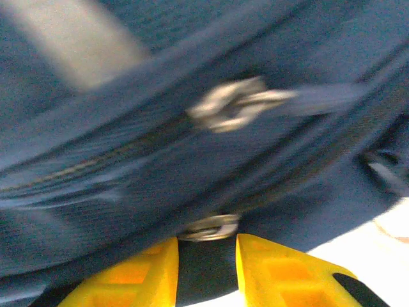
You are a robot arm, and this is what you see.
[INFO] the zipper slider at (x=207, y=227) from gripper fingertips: 13 mm
